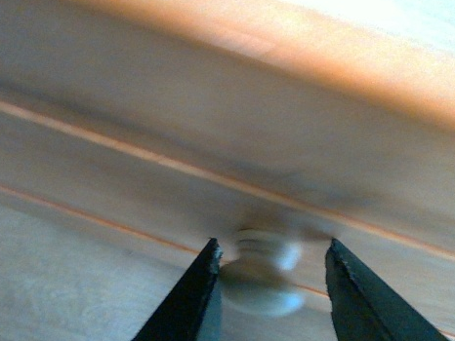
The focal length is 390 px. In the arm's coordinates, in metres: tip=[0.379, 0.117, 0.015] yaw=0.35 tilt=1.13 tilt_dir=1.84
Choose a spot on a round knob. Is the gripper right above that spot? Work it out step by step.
Round knob: pixel (263, 272)
Going straight down, the gripper lands at: (266, 248)
Gap right in the picture ≈ -0.004 m
Gap up in the picture ≈ -0.010 m
Picture right, in the arm's axes = (cos(yaw), sin(yaw)) = (cos(0.35), sin(0.35)) = (0.939, 0.343)
Picture up, in the arm's axes = (-sin(yaw), cos(yaw)) = (-0.343, 0.939)
Move = gap right × picture right + gap up × picture up = -0.004 × (0.939, 0.343) + (-0.010) × (-0.343, 0.939) = (0.000, -0.011) m
New position = tip + move = (0.379, 0.117) + (0.000, -0.011) = (0.379, 0.106) m
Length of the move = √(0.000² + (-0.011)²) = 0.011 m
Lined up (within 0.02 m)? 0.011 < 0.02, so yes
